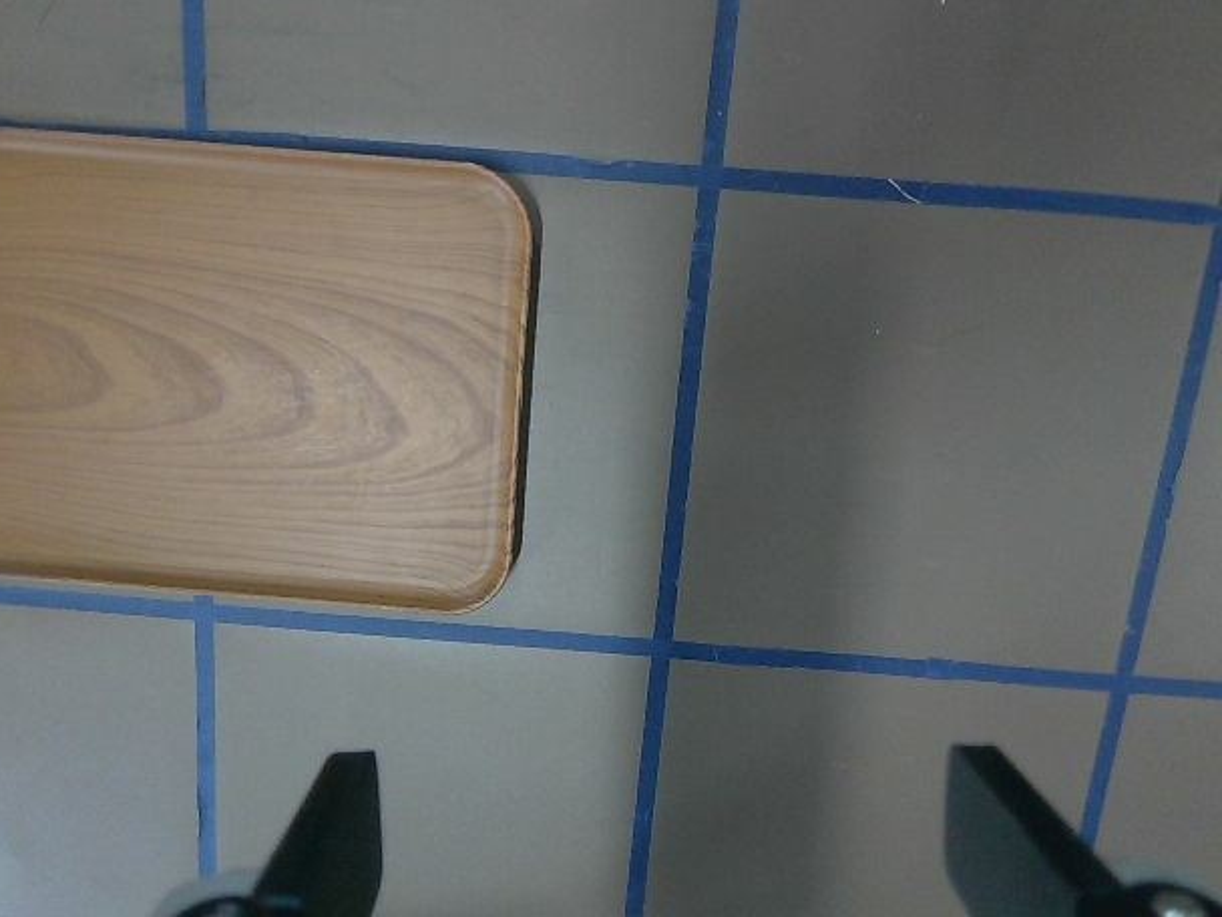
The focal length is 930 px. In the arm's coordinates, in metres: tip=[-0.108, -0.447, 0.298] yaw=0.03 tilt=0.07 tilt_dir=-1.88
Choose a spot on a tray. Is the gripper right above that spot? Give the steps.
Tray: at (218, 364)
Spot straight below the gripper: (626, 441)
Gap right in the picture: about -0.203 m
Gap up in the picture: about 0.043 m
Picture right, in the arm's axes = (cos(yaw), sin(yaw)) = (cos(0.03), sin(0.03)) = (1.000, 0.030)
Picture up, in the arm's axes = (-sin(yaw), cos(yaw)) = (-0.030, 1.000)
Move = gap right * picture right + gap up * picture up = -0.203 * (1.000, 0.030) + 0.043 * (-0.030, 1.000) = (-0.204, 0.037) m
Goal = tip + move = (-0.108, -0.447) + (-0.204, 0.037) = (-0.312, -0.410) m
Length of the move = sqrt((-0.204)^2 + 0.037^2) = 0.207 m
Lined up (within 0.02 m)? 0.207 >= 0.02, so no
